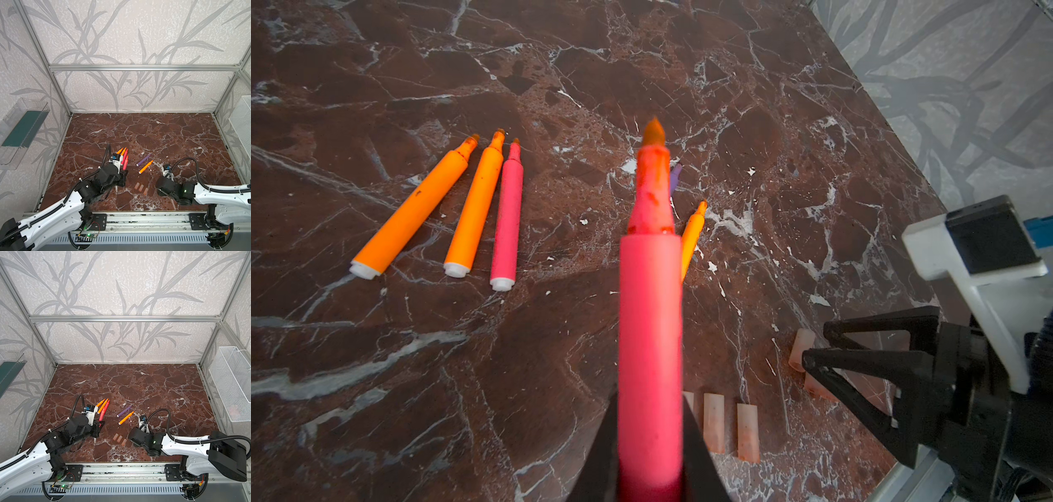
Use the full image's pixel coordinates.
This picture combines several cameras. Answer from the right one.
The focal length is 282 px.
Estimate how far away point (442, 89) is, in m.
0.244
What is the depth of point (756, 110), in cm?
39.9
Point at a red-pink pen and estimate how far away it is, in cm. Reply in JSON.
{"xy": [650, 304], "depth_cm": 6.3}
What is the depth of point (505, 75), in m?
0.271
